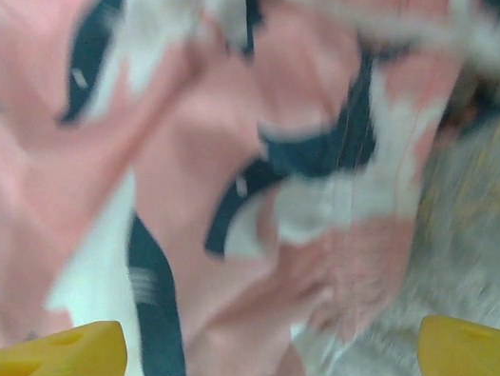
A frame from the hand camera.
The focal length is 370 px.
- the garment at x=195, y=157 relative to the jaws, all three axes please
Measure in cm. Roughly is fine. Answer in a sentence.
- Using the gripper's own axes, the move from the fingertips to the garment is 2 centimetres left, 3 centimetres up and 5 centimetres forward.
